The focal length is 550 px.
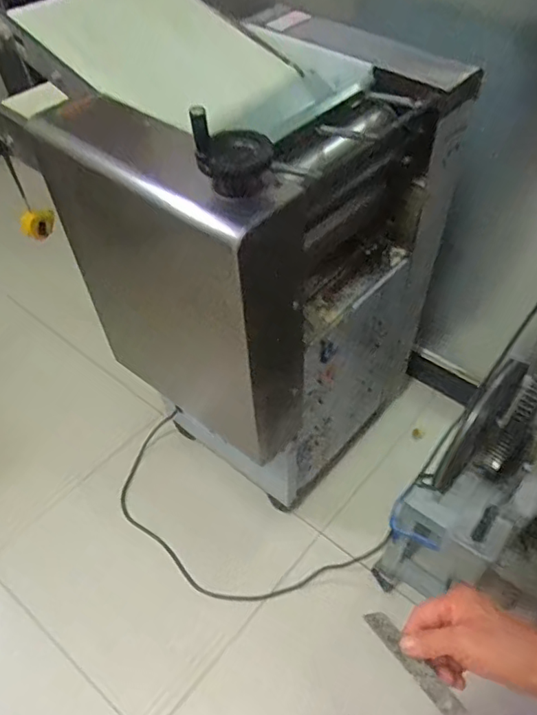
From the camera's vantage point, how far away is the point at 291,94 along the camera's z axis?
3.582 ft

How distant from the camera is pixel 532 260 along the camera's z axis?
1448mm

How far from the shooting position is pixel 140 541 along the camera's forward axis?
4.615 ft

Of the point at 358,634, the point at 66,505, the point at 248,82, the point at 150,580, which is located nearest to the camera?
the point at 248,82

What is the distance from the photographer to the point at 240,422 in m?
1.026

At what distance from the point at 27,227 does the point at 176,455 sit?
71.7 centimetres

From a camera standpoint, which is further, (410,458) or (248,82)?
(410,458)

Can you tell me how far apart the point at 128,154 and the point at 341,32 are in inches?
18.91

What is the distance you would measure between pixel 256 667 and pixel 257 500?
1.339 ft

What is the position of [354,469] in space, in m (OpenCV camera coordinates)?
(0.254, 0.333, 1.586)

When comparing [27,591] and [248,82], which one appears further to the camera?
[27,591]

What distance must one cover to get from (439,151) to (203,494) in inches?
38.83

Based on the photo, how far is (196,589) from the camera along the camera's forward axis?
131.9cm

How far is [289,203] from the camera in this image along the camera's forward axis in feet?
2.386

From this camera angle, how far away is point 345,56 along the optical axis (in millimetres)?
1016

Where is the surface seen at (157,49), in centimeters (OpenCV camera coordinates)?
(-20.0, -55.8, 106.1)

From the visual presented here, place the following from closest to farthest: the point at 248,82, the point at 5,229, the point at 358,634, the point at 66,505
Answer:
the point at 248,82 → the point at 358,634 → the point at 66,505 → the point at 5,229

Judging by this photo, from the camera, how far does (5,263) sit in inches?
81.29

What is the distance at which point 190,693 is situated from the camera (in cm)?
114.5

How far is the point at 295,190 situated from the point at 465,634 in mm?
546

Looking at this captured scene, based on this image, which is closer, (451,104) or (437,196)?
(451,104)

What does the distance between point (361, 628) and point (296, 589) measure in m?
0.174

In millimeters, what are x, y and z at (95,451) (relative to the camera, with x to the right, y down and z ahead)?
(-538, 299, 1716)
